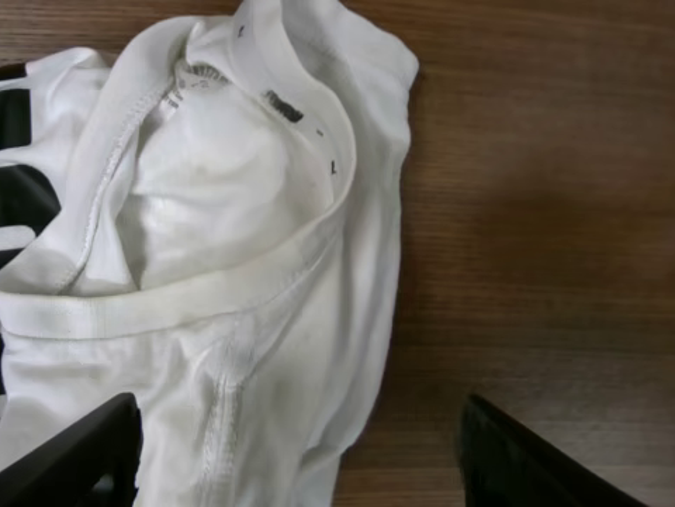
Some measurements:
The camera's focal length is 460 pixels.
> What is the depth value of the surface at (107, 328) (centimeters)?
Roughly 16.0cm.
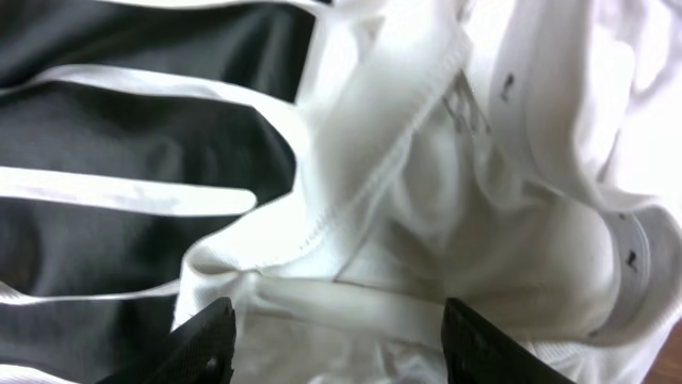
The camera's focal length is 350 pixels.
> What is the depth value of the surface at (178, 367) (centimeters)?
Roughly 6.4cm.
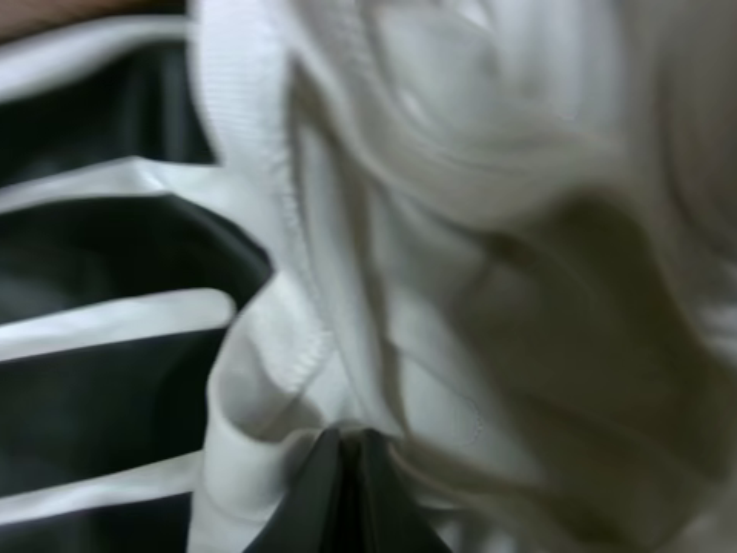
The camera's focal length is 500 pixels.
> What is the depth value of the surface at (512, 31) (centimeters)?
Roughly 14.6cm.
